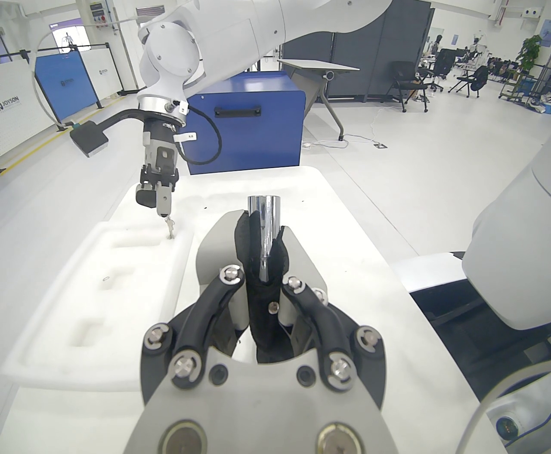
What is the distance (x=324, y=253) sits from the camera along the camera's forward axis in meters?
0.409

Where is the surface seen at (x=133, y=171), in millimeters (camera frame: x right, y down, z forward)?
(-1298, -594, 2012)

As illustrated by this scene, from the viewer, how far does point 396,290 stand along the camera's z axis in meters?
0.342

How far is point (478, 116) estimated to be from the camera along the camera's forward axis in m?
3.251

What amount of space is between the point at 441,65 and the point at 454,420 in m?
6.371

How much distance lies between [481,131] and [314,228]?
4096 mm

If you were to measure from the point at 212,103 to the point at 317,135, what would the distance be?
7.702 ft

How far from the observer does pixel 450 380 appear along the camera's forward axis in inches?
9.46

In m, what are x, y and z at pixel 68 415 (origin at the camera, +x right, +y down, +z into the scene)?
(-0.238, 0.224, 0.218)

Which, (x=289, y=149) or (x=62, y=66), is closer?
(x=289, y=149)

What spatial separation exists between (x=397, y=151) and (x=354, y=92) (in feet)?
7.318

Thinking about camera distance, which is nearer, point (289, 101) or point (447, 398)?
point (447, 398)

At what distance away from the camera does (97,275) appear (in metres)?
0.342

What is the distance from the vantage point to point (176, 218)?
50.4 centimetres

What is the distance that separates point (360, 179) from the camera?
184.0cm

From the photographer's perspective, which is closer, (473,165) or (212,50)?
(212,50)

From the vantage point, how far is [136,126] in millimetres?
3059

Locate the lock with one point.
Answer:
(262,210)
